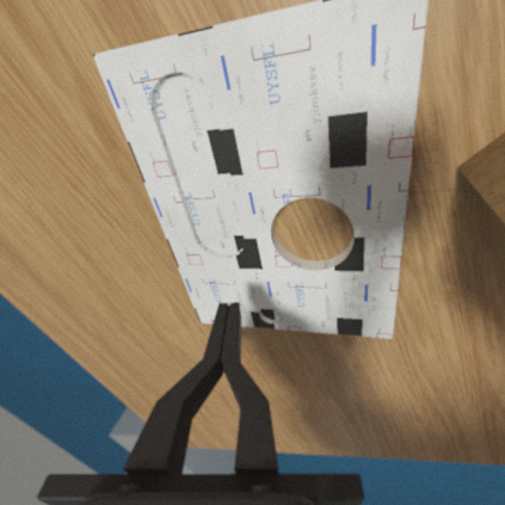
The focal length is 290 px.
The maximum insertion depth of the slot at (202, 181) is 4 millimeters.
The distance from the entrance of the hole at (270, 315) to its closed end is 3 millimeters.
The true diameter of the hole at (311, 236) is 40 millimeters.
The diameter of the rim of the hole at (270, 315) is 15 millimeters.
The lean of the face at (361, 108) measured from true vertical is 90 deg.
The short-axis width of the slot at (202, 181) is 29 millimeters.
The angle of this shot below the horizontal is 52 deg.
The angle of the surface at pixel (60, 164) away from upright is 90 deg.
